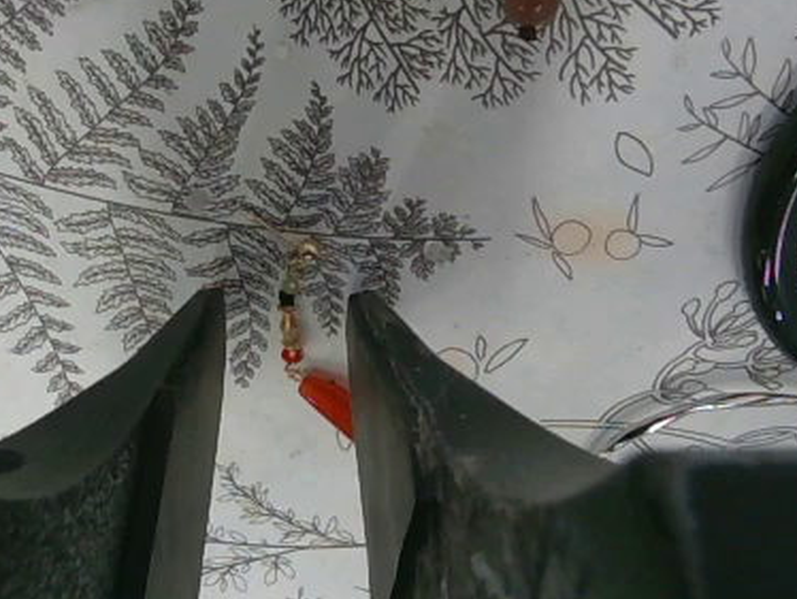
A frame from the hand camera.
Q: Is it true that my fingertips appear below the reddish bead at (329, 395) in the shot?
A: No.
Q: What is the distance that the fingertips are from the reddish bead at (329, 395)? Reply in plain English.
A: Measured at the fingertips, my distance to the reddish bead at (329, 395) is 2.2 centimeters.
